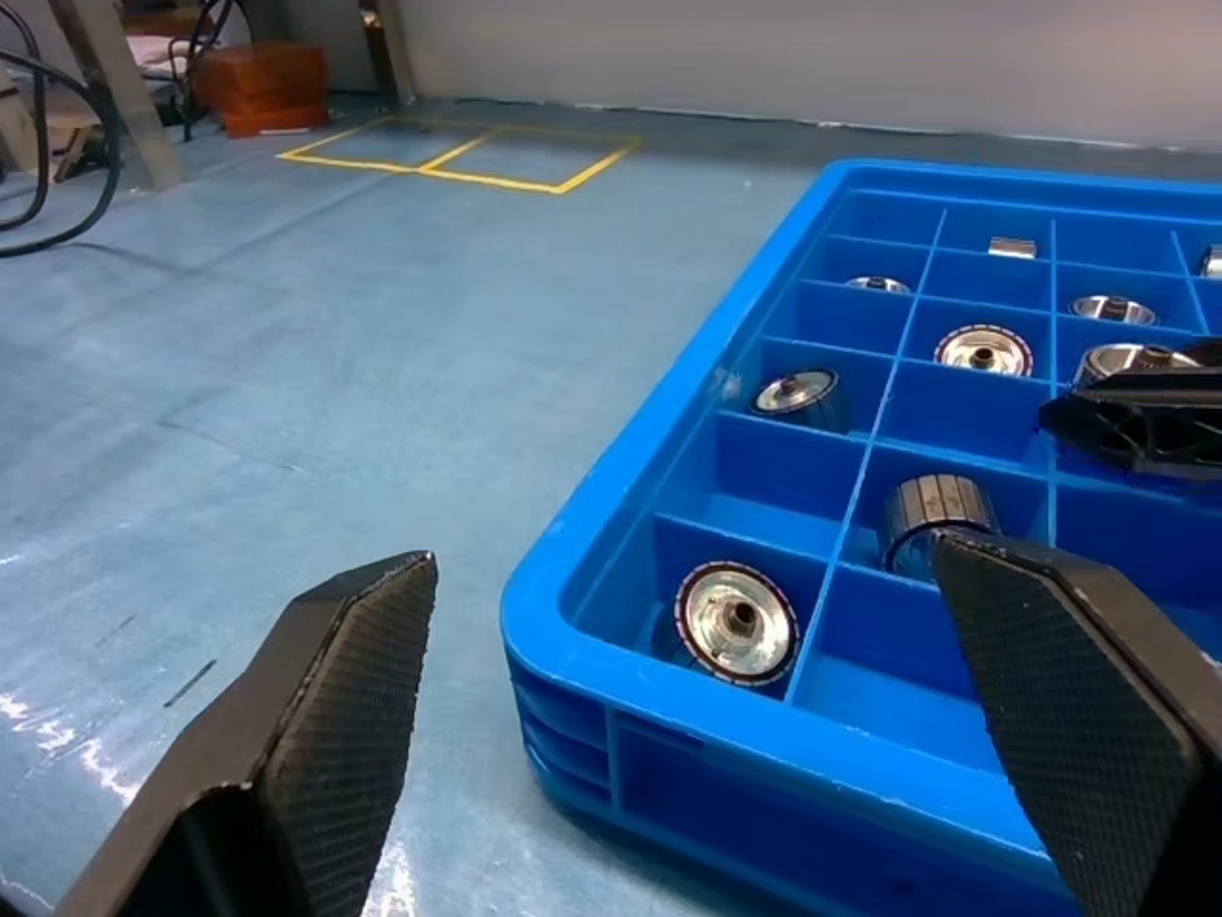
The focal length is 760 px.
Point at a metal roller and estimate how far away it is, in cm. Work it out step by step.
Position in the image: (927, 505)
Endpoints: (884, 553), (981, 488)
Apparent size = sqrt((981 - 884)^2 + (553 - 488)^2) = 117 px
Real size: about 3.5 cm
Distance = focal length * real size / apparent size = 760 * 3.5 / 117 = 22.7 cm
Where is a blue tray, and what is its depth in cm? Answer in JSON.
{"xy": [846, 784], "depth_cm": 13.5}
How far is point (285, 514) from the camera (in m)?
0.320
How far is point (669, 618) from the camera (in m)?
0.229
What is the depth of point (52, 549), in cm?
30.7
